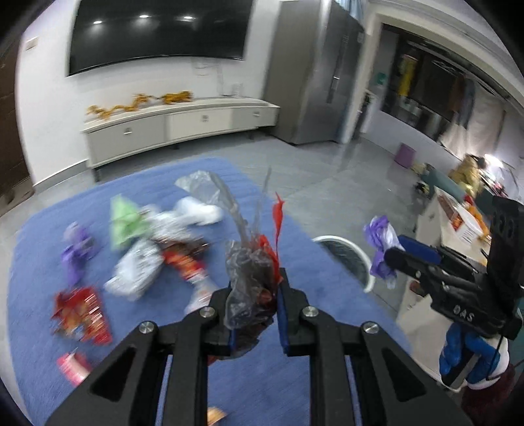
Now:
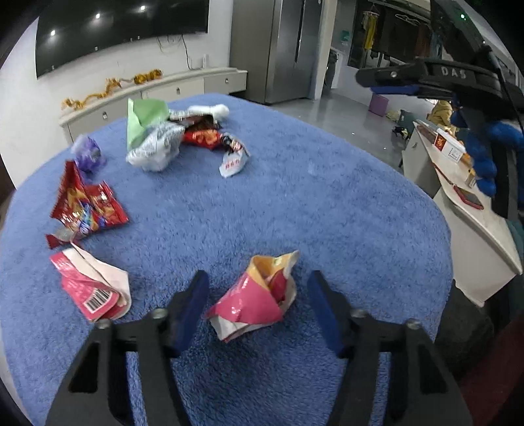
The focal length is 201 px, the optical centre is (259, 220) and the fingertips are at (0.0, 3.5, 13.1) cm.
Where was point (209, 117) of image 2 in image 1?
[188, 244]
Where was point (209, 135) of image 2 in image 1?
[185, 265]
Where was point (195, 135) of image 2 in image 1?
[173, 261]
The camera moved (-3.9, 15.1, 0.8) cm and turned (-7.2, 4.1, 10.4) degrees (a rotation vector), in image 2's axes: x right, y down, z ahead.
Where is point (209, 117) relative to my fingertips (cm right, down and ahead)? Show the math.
In image 1: (188, 244)
Lens distortion: too large to triangulate
Depth by eye ≈ 23.0 cm
Right of the camera ≈ -6.4 cm
Down from the camera ≈ -13.3 cm
From the fingertips = (right, down, depth) − fingertips = (-6.4, -13.3, 23.0) − (0.0, 3.5, 13.1) = (-6.4, -16.8, 9.9) cm
Between the fingers? no
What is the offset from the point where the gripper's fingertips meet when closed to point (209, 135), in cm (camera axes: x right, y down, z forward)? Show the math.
In image 1: (185, 265)
Lens distortion: too large to triangulate
Depth by eye ≈ 22.9 cm
Right of the camera ≈ -6.2 cm
Down from the camera ≈ -10.6 cm
From the fingertips = (right, down, depth) − fingertips = (-6.2, -10.6, 22.9) − (0.0, 3.5, 13.1) = (-6.2, -14.1, 9.8) cm
Between the fingers? no
